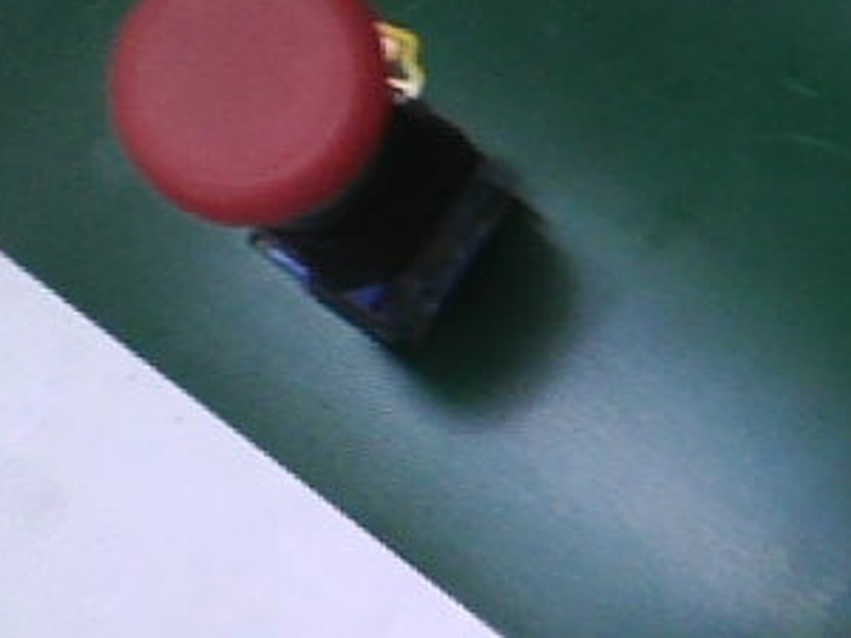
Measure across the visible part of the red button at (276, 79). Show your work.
True size ≈ 2.8 cm
Opposite edges: (115, 112), (382, 59)
Size in pixels = √((382 - 115)² + (112 - 59)²) = 272 px
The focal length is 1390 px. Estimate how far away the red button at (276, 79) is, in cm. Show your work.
Distance = focal length · true size / size in pixels = 1390 · 2.8 / 272 = 14.3 cm
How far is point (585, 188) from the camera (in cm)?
25.2
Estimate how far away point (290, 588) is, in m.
0.32
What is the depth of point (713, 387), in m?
0.24
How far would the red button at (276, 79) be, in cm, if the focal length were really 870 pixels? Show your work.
Distance = focal length · true size / size in pixels = 870 · 2.8 / 272 = 9.0 cm
